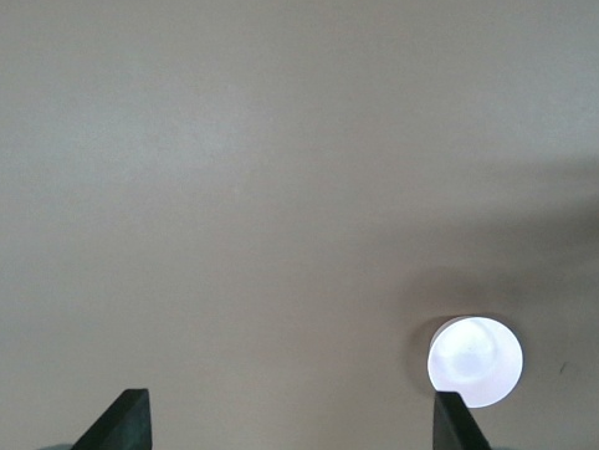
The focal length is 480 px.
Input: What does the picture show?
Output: A small round white container, like a cup or bowl, sits on a plain greyish-beige surface, with two dark gripper fingers at the bottom edge.
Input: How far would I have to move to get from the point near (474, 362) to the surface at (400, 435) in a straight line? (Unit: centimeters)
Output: 14.3
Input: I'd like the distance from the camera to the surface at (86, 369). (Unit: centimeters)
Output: 66.0
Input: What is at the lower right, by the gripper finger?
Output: It is a round white container that looks like a small cup or bowl.
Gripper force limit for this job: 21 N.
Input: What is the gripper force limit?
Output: The gripper force limit is 21 N.
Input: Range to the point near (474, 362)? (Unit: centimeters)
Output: 61.9
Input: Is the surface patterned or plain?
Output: The surface is plain greyish-beige, with soft shadows and a small dark mark near the right edge.
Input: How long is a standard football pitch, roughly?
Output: About 105 metres
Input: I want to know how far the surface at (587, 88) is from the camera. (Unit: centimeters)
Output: 58.3
